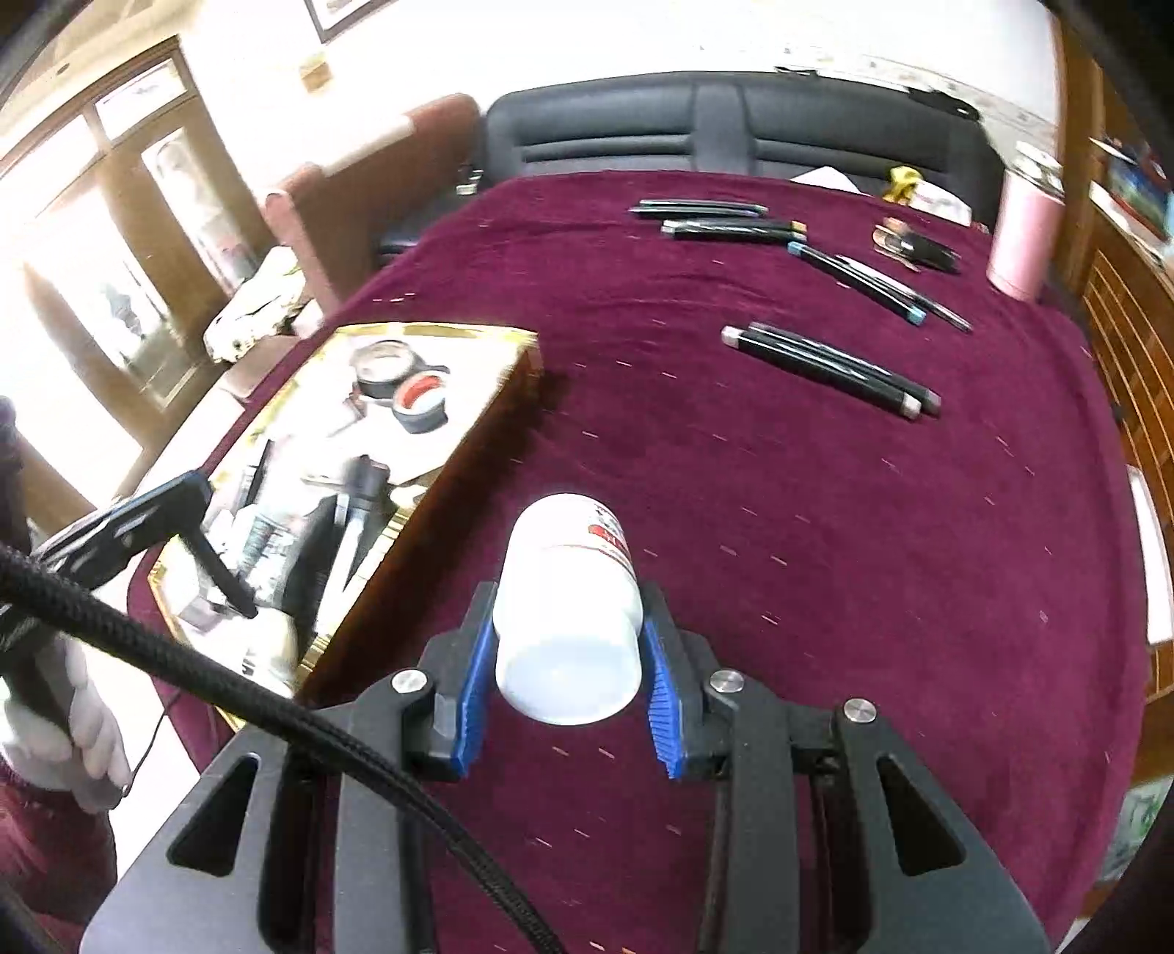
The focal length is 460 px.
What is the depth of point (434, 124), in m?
1.192
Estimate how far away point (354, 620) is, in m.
0.213
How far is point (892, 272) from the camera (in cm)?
31.9
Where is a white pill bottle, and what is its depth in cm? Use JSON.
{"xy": [569, 614], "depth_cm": 8.7}
